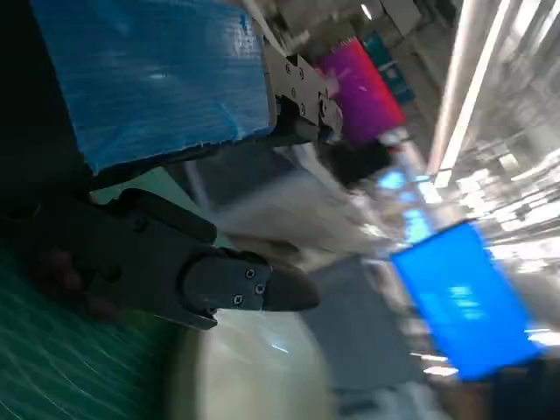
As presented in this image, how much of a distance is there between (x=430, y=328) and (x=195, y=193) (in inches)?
53.66

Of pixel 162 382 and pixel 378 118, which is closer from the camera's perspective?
pixel 162 382

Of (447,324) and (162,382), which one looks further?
(447,324)

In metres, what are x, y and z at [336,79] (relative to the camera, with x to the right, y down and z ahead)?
(0.309, -0.713, 1.834)

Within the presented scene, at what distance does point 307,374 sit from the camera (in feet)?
1.454

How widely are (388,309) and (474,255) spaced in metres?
0.428

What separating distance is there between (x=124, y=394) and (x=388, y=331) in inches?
38.97

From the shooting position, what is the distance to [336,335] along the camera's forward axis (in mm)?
1139

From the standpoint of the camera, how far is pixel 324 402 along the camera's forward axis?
16.30 inches

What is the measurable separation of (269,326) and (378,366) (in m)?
0.771

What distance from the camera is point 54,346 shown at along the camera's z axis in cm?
20.9

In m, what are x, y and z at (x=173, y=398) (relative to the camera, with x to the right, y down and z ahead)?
(-0.080, 0.142, 0.259)

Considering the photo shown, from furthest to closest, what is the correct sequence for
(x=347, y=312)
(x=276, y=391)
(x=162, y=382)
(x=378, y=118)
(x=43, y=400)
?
(x=378, y=118), (x=347, y=312), (x=276, y=391), (x=162, y=382), (x=43, y=400)

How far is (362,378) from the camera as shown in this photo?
42.89 inches

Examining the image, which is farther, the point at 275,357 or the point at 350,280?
the point at 350,280

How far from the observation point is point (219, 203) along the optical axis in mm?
1941

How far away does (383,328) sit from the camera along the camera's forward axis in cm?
108.7

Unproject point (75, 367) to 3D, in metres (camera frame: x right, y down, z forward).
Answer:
(-0.128, 0.098, 0.215)

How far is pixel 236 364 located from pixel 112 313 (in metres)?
0.169

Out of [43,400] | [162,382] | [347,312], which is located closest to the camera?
[43,400]

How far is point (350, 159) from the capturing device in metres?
2.200

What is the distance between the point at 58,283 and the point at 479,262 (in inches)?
52.93

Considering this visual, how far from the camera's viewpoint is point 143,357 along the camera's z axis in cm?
26.7
